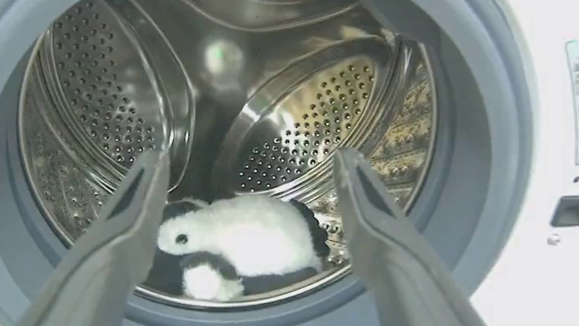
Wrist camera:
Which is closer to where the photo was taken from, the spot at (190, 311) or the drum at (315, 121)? the spot at (190, 311)
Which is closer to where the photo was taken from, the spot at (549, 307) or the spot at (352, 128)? the spot at (549, 307)
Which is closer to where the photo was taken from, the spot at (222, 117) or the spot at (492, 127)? the spot at (492, 127)
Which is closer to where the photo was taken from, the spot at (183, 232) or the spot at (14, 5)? the spot at (14, 5)
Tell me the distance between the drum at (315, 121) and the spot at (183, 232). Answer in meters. 0.300 meters
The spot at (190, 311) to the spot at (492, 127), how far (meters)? 0.283 meters
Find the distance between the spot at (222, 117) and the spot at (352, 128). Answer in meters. 0.206 meters
